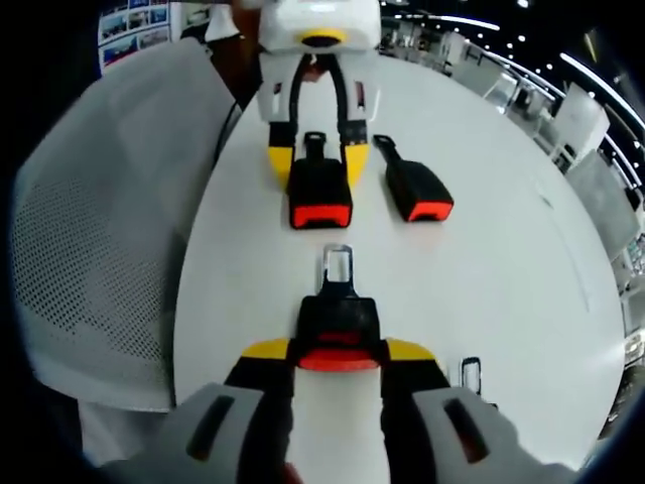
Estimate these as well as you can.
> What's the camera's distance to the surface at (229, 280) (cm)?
It's 14.7 centimeters away.
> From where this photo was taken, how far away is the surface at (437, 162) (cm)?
The depth is 25.3 centimeters.
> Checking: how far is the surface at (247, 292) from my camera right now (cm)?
Maybe 14.4 centimeters.
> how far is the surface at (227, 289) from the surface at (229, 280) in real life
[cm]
They're about 0.7 centimeters apart.
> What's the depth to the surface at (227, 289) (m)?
Close to 0.143 meters.
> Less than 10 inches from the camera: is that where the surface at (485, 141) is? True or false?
False.
